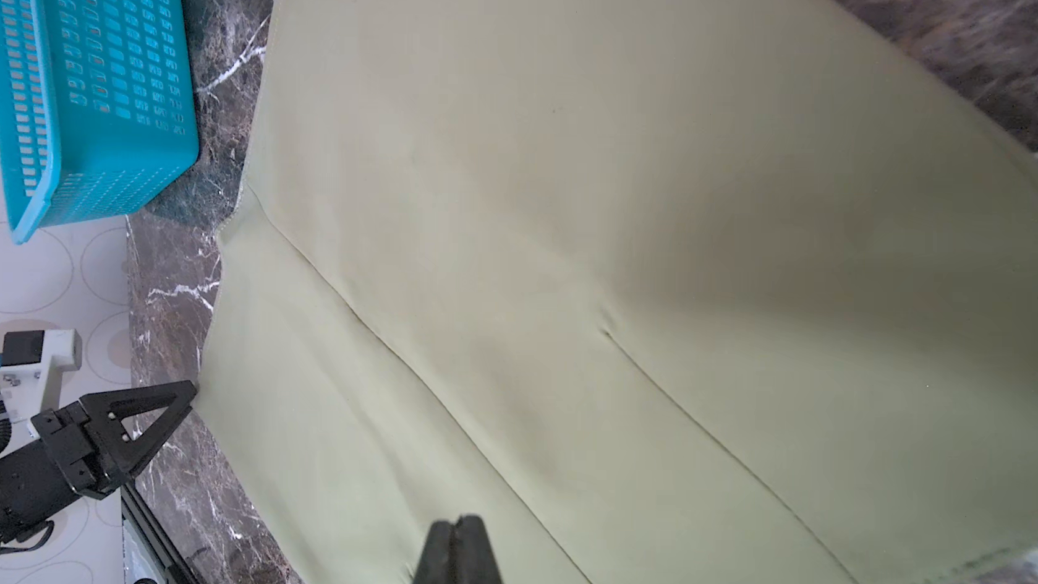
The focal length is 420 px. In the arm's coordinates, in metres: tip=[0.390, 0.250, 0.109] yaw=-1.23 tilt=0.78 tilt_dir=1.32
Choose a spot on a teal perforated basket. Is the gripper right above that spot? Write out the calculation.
Teal perforated basket: at (81, 4)
Going straight down, the gripper lands at: (600, 425)
Error right in the picture ~ -0.343 m
Error up in the picture ~ 0.238 m
Picture right, in the arm's axes = (cos(yaw), sin(yaw)) = (cos(-1.23), sin(-1.23)) = (0.334, -0.942)
Picture up, in the arm's axes = (-sin(yaw), cos(yaw)) = (0.942, 0.334)
Move = error right * picture right + error up * picture up = -0.343 * (0.334, -0.942) + 0.238 * (0.942, 0.334) = (0.110, 0.403) m
Goal = tip + move = (0.390, 0.250) + (0.110, 0.403) = (0.500, 0.653) m
Distance to move = sqrt(0.110**2 + 0.403**2) = 0.418 m
Lined up (within 0.02 m)? 0.418 >= 0.02, so no
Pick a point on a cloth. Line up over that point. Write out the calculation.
Cloth: at (637, 287)
Going straight down, the gripper lands at: (600, 425)
Error right in the picture ~ 0.013 m
Error up in the picture ~ 0.052 m
Picture right, in the arm's axes = (cos(yaw), sin(yaw)) = (cos(-1.23), sin(-1.23)) = (0.334, -0.942)
Picture up, in the arm's axes = (-sin(yaw), cos(yaw)) = (0.942, 0.334)
Move = error right * picture right + error up * picture up = 0.013 * (0.334, -0.942) + 0.052 * (0.942, 0.334) = (0.053, 0.005) m
Goal = tip + move = (0.390, 0.250) + (0.053, 0.005) = (0.443, 0.255) m
Distance to move = sqrt(0.053**2 + 0.005**2) = 0.053 m
Lined up before the move (within 0.02 m)? 0.053 >= 0.02, so no
